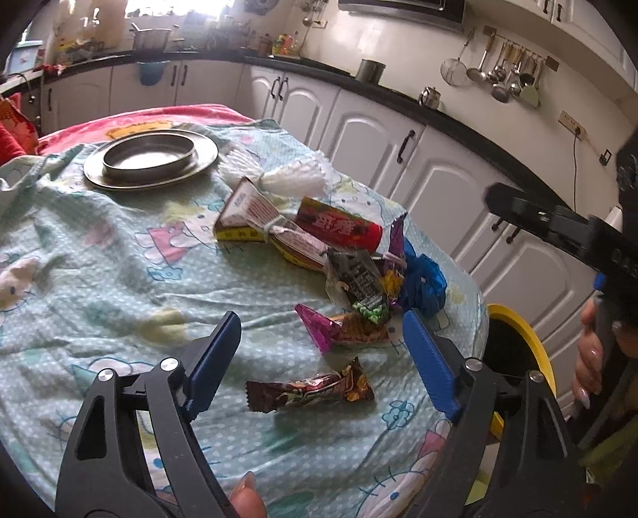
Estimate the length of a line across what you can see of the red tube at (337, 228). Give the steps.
Physical size ≈ 9.1 cm
Opposite edges: (297, 213), (379, 244)
Apparent size = √((379 − 297)² + (244 − 213)²) = 88 px
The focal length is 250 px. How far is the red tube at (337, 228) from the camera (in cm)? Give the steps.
Distance = focal length × physical size ÷ apparent size = 250 × 9.1 ÷ 88 = 25.9 cm
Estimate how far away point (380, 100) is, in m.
0.73
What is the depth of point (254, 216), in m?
0.20
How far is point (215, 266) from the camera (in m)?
0.19
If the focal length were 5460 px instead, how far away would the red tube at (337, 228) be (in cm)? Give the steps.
Distance = focal length × physical size ÷ apparent size = 5460 × 9.1 ÷ 88 = 564.6 cm
